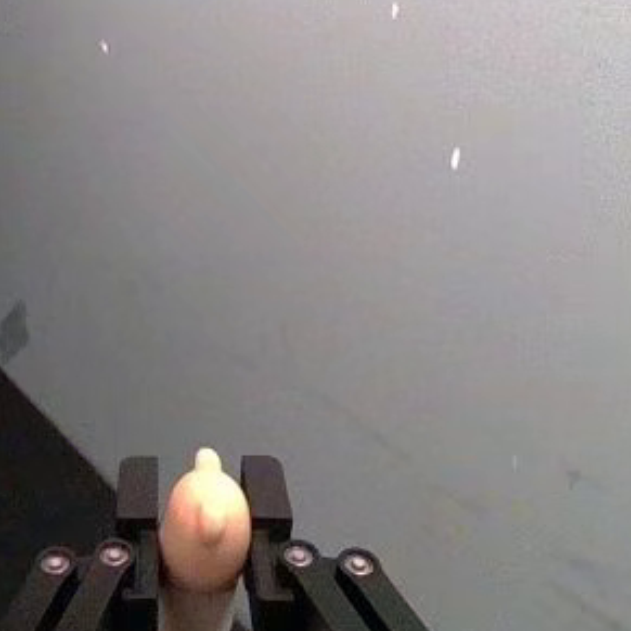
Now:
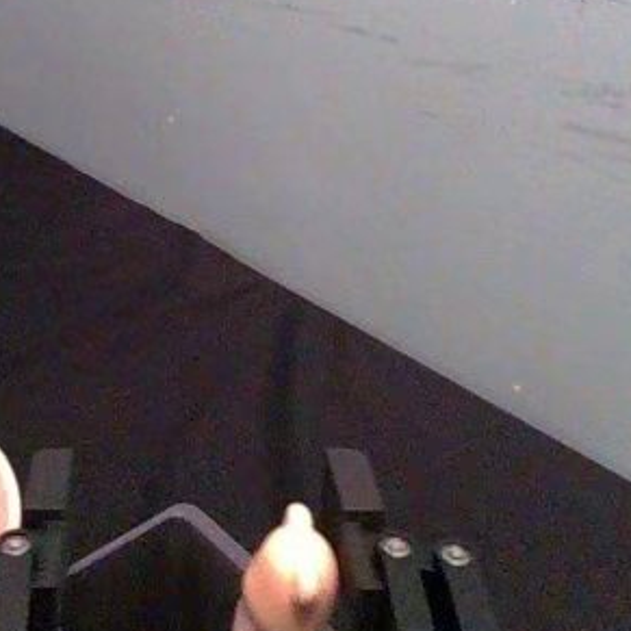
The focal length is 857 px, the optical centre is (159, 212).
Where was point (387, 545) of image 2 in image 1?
on the gripper
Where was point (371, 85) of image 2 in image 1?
[384, 491]
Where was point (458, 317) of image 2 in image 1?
out of view
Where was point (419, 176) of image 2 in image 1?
[414, 588]
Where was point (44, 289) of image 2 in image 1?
hidden
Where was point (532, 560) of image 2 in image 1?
out of view
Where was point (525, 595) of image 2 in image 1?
out of view
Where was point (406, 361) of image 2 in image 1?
out of view
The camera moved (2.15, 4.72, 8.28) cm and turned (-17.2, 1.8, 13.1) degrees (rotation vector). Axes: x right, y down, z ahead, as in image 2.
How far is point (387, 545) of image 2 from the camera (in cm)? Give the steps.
Match in image 1: it moves with the camera, so can't triangulate
Estimated depth ≈ 14.0 cm
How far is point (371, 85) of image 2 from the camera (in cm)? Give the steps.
Match in image 1: (384, 491)
Lens distortion: small
Without the rotation = (384, 491) rotated by (17.2, -1.8, -13.1) degrees = (373, 174)
Disparity in y = 174 - 85 = 89 px
Pixels from centre = 174 - 212 = -38 px
Depth = (focal length × move down - pixels from centre × move ahead) / disparity = (857 × 4.72 - (-38) × 8.28) / 89 = (4045.04 - (-314.64)) / 89 = 4359.68 / 89 = 49.0 cm
